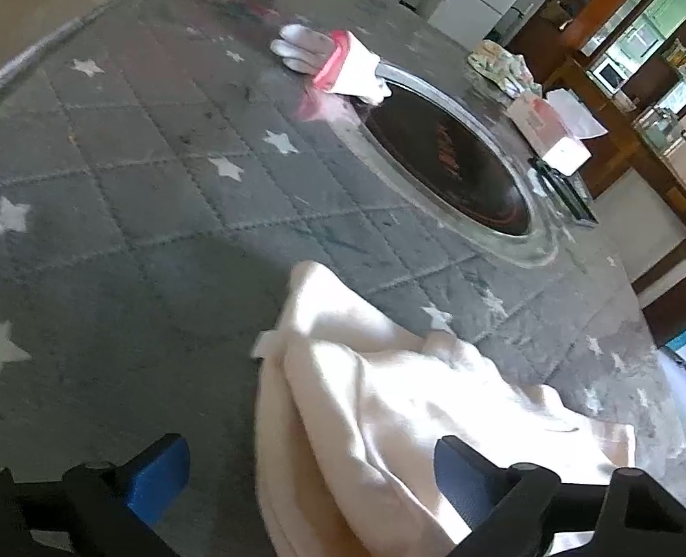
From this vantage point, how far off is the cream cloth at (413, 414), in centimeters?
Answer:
18.9 centimeters
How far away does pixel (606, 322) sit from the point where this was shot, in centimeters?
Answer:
44.8 centimeters
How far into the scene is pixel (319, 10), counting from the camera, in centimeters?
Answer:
56.8 centimeters
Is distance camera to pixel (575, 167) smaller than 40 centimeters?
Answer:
no
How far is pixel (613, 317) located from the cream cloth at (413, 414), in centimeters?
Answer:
39.2 centimeters
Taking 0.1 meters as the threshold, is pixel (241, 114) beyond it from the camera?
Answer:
yes
